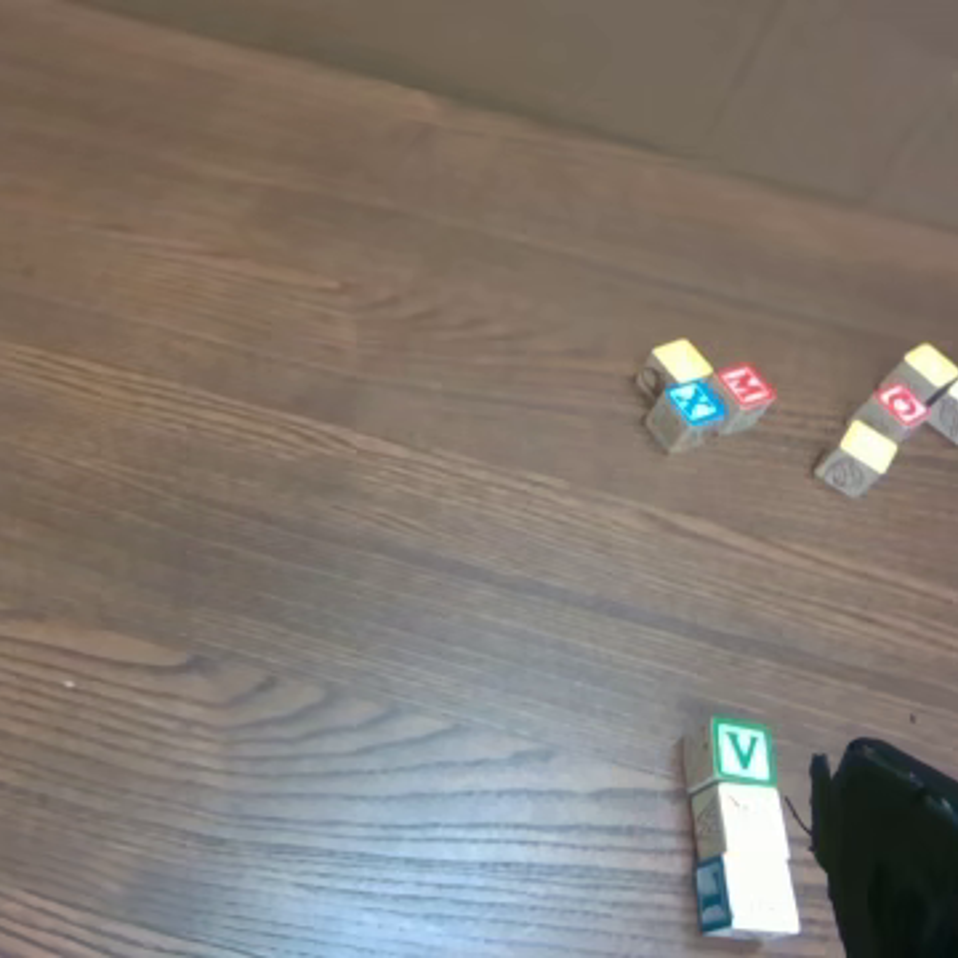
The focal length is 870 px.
What is the projected distance from the fingertips to the pale block at pixel (743,882) along the approach direction? 18.8cm
Which direction and how far sideways to align the fingertips with the pale block at pixel (743,882)? Right: 16.6cm
